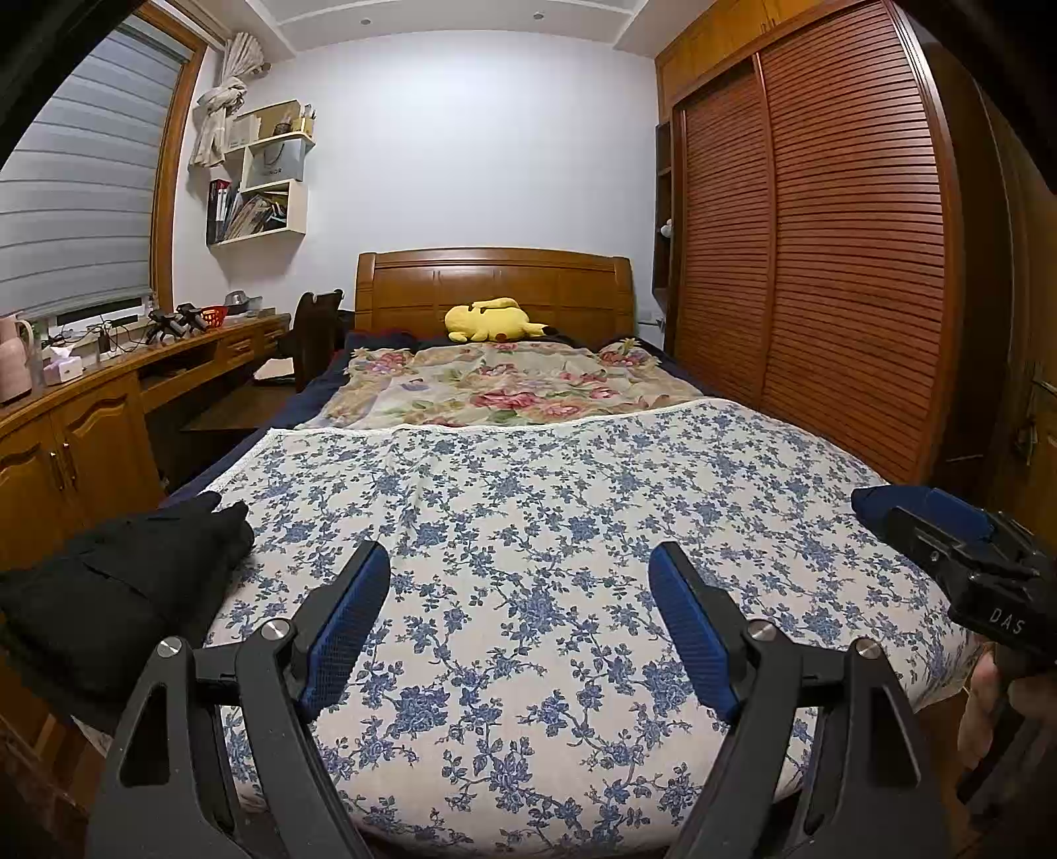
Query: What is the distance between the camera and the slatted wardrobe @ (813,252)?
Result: 83.5 cm
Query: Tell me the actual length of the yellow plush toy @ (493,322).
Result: 38.1 cm
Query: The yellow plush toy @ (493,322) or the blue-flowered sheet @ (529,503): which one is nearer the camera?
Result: The blue-flowered sheet
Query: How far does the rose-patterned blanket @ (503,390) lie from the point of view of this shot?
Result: 127.5 cm
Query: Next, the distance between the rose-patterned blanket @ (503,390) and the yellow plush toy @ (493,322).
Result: 62.5 cm
